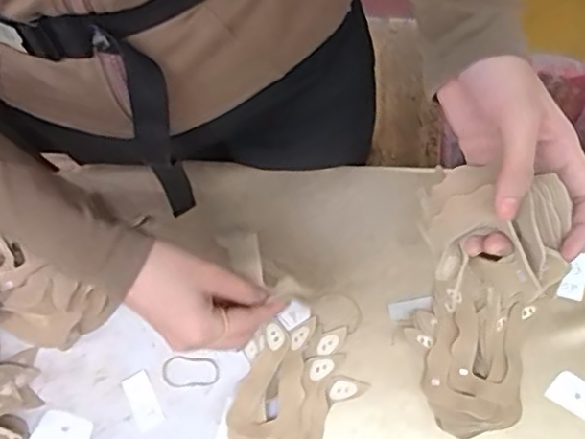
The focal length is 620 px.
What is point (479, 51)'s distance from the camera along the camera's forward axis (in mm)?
345

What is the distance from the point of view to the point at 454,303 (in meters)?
0.583

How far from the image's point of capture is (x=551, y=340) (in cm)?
57.2

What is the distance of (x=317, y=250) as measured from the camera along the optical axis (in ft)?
2.066

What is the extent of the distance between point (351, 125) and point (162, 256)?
0.294 meters

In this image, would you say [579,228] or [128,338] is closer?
[579,228]

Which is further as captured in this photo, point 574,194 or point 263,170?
point 263,170

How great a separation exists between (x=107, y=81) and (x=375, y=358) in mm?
335

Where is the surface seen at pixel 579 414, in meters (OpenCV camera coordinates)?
(0.272, 0.185, 0.540)

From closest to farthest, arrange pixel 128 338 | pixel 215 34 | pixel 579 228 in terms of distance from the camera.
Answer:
1. pixel 579 228
2. pixel 215 34
3. pixel 128 338

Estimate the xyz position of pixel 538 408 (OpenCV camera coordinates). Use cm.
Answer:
(23.4, 18.0, 54.8)

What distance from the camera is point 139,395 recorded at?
599mm

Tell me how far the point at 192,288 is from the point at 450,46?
9.25 inches

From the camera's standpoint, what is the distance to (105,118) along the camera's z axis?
45.4cm

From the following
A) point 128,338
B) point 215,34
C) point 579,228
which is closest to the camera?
point 579,228

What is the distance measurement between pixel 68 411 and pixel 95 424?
0.028 meters

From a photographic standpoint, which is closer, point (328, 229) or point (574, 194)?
point (574, 194)

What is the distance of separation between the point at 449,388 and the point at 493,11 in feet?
1.129

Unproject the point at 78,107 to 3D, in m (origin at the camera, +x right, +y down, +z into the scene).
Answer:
(-0.142, -0.073, 0.452)

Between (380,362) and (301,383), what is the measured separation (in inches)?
3.08

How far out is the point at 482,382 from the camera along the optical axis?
0.542 m

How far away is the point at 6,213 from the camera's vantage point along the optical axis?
41.7 centimetres

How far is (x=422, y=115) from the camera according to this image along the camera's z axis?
34.94 inches
